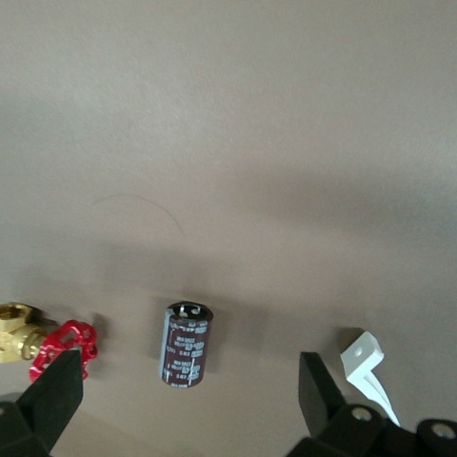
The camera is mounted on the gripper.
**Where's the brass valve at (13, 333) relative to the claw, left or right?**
Confirmed: left.

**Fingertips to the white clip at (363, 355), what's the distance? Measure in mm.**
Around 112 millimetres, I'd say.

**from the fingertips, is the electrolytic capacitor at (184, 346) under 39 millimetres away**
Nope

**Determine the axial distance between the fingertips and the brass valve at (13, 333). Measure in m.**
Still 0.079 metres.

